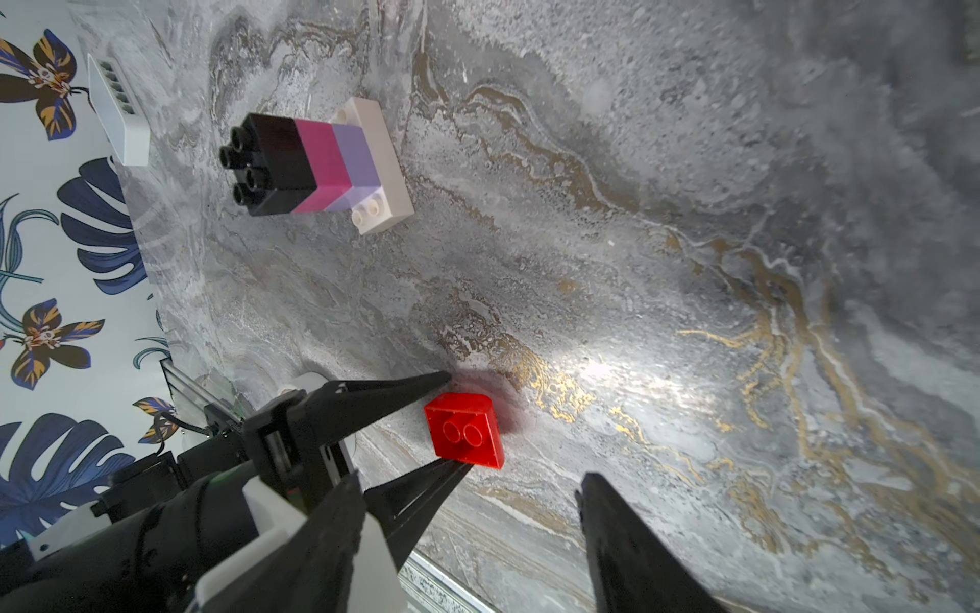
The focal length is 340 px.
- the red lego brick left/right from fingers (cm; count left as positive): 1.0
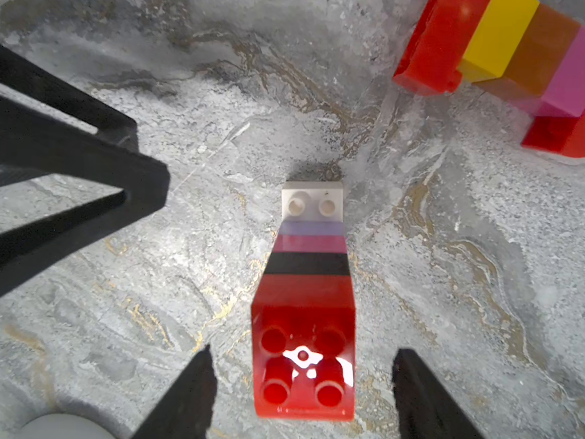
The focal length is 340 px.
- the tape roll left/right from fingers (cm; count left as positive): 15.4
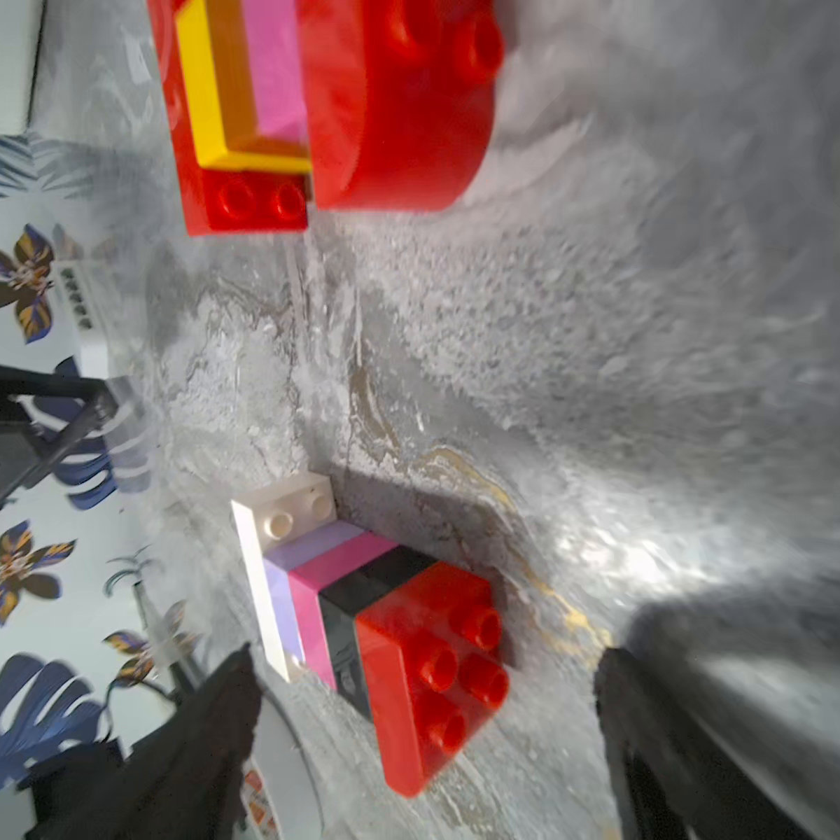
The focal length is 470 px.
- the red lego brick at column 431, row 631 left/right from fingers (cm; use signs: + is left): 0.1
